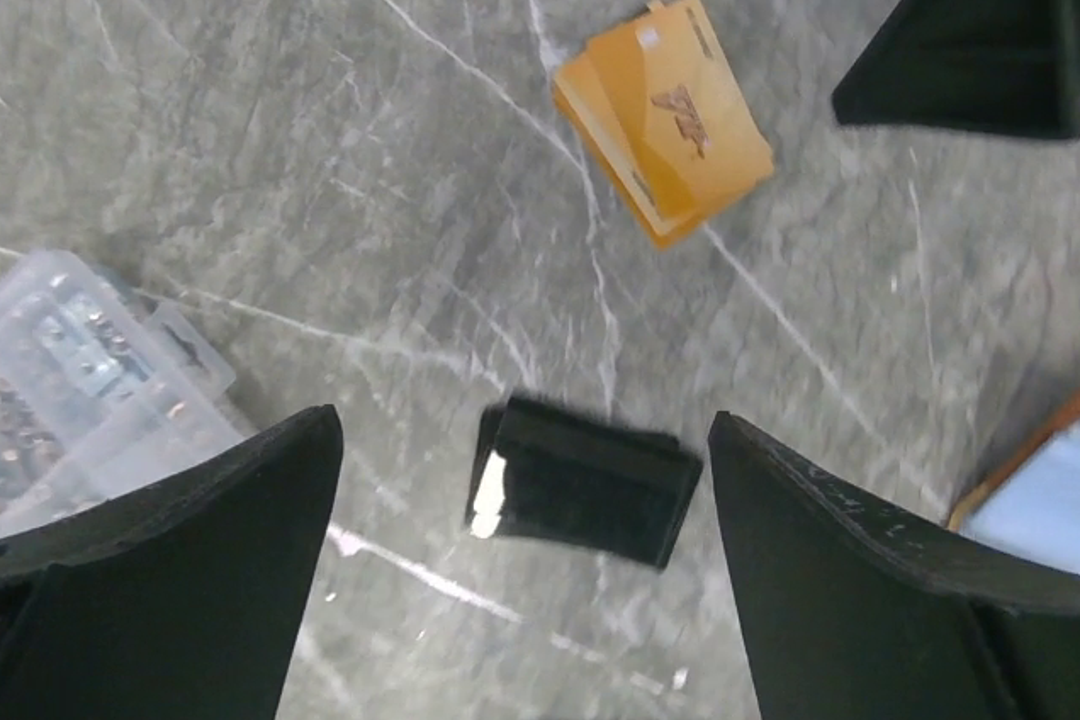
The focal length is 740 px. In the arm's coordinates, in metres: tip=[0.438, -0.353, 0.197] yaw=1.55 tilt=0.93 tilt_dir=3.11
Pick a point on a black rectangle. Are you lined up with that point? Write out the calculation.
Black rectangle: at (585, 479)
Where the gripper would land if lowered straight down: (537, 396)
Gap right in the picture ≈ 0.022 m
Gap up in the picture ≈ -0.036 m
Picture right, in the arm's axes = (cos(yaw), sin(yaw)) = (cos(1.55), sin(1.55)) = (0.021, 1.000)
Picture up, in the arm's axes = (-sin(yaw), cos(yaw)) = (-1.000, 0.021)
Move = gap right * picture right + gap up * picture up = 0.022 * (0.021, 1.000) + (-0.036) * (-1.000, 0.021) = (0.036, 0.021) m
Goal = tip + move = (0.438, -0.353) + (0.036, 0.021) = (0.474, -0.332) m
Distance to move = sqrt(0.036^2 + 0.021^2) = 0.042 m
Lined up (within 0.02 m)? 0.042 >= 0.02, so no
